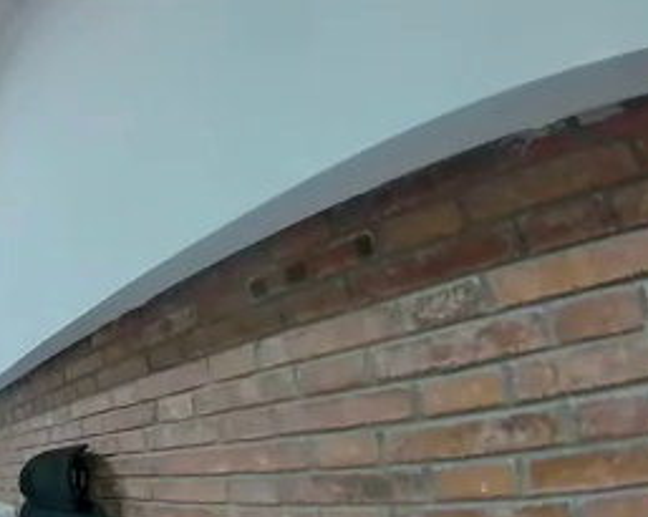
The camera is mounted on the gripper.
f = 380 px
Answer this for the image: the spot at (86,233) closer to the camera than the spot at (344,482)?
nope
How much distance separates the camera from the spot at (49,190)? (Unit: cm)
81.4 cm
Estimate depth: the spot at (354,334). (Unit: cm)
55.0 cm
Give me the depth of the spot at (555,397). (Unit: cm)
41.7 cm
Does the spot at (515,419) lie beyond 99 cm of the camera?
nope
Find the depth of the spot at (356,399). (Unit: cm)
52.2 cm
